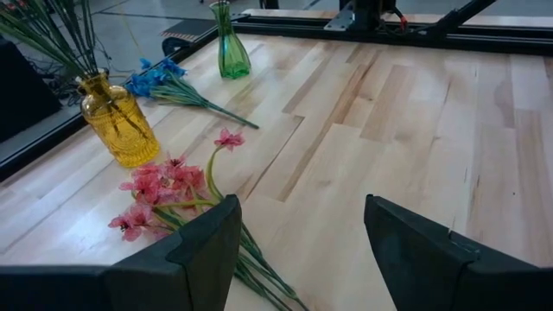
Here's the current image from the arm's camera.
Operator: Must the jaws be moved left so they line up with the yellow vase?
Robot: yes
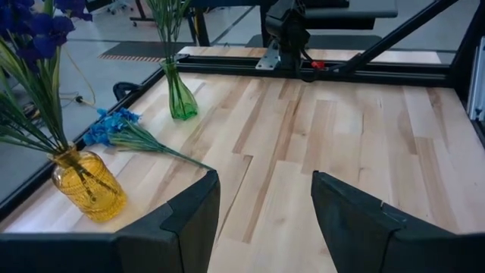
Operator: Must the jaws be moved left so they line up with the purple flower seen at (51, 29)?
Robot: yes
